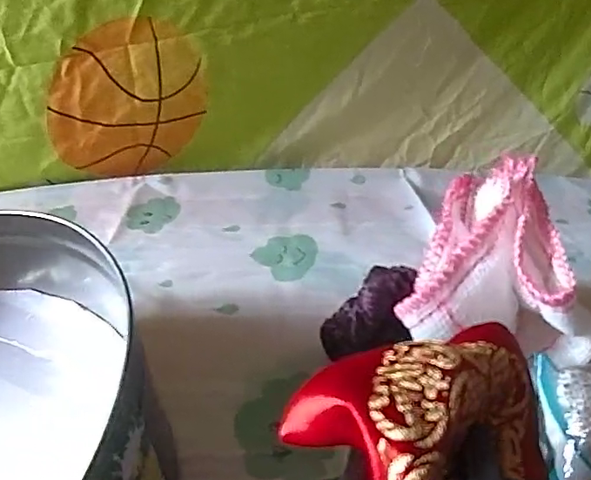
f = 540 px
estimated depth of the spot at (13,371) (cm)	23.4
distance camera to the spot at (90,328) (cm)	24.7
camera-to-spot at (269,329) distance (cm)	27.9
